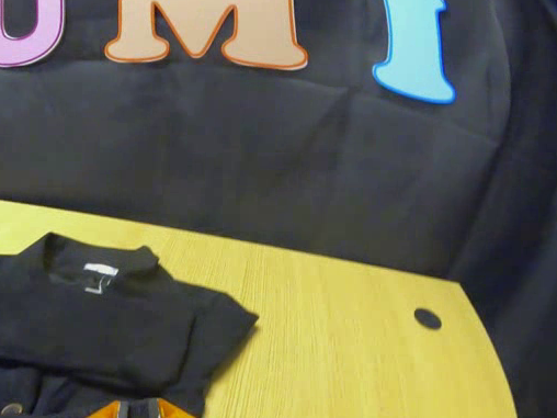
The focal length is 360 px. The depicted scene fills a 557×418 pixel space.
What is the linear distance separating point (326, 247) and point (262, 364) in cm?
42.2

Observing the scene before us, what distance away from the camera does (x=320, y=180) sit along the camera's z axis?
70.1 centimetres

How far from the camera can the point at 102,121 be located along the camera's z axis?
637mm

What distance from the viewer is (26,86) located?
0.587 m

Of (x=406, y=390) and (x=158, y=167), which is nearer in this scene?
(x=406, y=390)

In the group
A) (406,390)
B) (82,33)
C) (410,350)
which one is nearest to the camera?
(406,390)

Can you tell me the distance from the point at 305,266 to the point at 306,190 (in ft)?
0.575

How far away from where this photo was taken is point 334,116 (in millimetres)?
667

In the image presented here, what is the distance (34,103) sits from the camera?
60.3 cm

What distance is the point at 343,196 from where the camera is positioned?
712mm

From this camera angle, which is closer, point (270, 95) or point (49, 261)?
point (49, 261)

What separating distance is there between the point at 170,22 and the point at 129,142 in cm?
28.6

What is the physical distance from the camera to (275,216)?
72.1cm

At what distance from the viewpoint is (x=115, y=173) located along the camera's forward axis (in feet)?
2.211

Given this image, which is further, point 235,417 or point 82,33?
point 82,33

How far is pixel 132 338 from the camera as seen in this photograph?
10.90 inches

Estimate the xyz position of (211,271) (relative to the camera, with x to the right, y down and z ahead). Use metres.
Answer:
(-0.098, 0.103, 0.518)

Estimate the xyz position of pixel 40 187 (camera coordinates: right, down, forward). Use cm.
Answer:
(-50.4, -7.6, 66.6)

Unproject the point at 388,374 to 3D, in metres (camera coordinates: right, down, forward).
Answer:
(0.154, 0.207, 0.392)

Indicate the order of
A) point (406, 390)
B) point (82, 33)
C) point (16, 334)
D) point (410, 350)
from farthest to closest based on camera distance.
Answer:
point (82, 33), point (410, 350), point (406, 390), point (16, 334)

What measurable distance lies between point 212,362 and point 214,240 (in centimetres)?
34.4

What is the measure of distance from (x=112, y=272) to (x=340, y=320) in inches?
12.32

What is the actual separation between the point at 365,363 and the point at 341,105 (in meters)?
0.491
